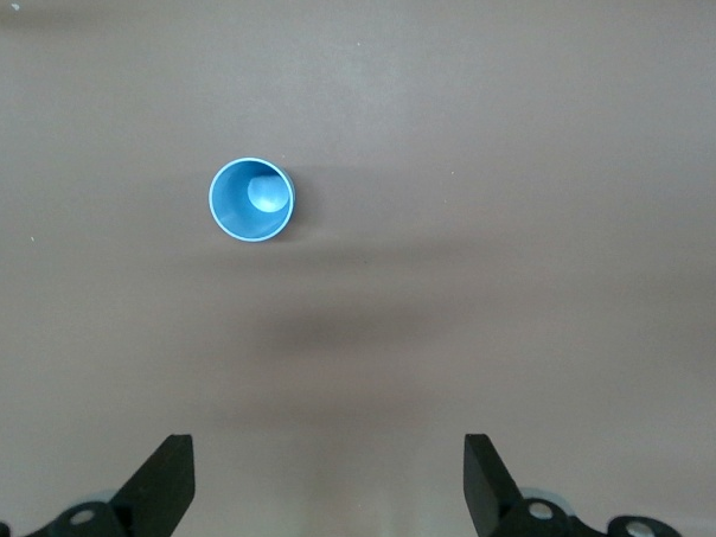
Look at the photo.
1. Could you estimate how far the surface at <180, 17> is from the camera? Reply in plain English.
From the viewpoint of this photo, the surface at <180, 17> is 486 millimeters away.
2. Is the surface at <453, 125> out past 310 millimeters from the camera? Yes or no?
Yes
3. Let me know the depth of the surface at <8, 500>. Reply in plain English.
Judging by eye, the surface at <8, 500> is 633 millimeters from the camera.
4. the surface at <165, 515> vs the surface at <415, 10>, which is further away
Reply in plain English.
Of the surface at <165, 515> and the surface at <415, 10>, the one farther from the camera is the surface at <415, 10>.
